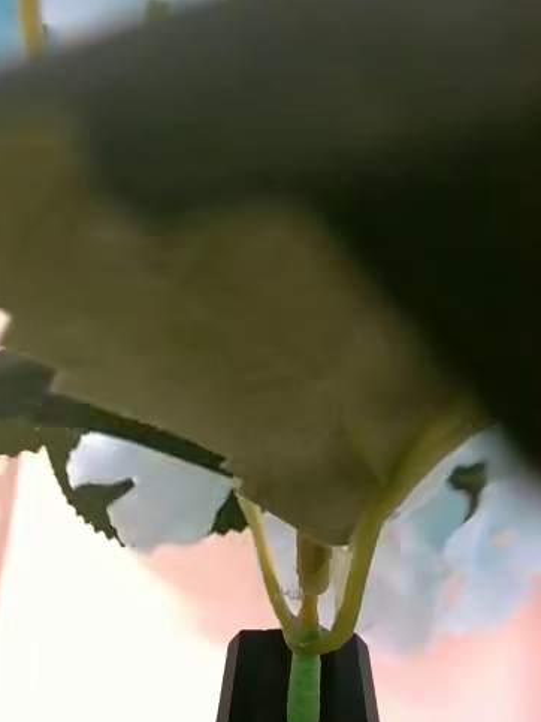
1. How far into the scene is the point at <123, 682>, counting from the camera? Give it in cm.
23.2
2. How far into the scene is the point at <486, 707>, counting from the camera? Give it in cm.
22.4
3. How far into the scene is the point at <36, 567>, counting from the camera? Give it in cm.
24.2
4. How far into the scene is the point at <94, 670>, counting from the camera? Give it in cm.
23.3
